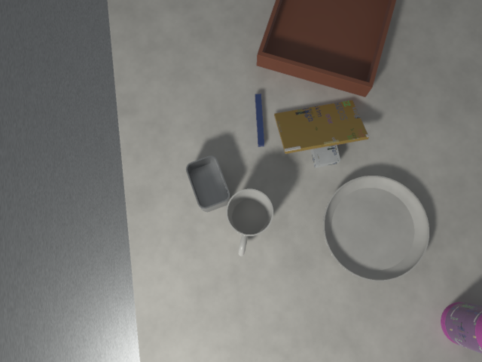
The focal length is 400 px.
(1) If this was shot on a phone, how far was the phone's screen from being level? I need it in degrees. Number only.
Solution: 12
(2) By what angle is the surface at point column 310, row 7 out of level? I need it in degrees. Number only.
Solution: 0
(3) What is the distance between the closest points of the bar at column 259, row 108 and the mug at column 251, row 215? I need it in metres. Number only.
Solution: 0.092
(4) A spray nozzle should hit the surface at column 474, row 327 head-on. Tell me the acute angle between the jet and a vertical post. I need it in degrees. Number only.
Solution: 90
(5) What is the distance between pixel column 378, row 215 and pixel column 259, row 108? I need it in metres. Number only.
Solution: 0.271
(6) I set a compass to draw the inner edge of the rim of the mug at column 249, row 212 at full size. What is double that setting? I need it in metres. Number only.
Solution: 0.068
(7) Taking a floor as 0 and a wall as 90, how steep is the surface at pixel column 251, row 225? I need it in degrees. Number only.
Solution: 0
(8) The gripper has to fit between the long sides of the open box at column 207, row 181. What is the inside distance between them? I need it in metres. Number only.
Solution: 0.049
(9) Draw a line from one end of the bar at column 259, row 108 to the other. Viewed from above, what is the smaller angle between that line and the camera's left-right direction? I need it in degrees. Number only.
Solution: 87
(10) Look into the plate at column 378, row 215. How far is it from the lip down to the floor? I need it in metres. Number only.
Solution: 0.016
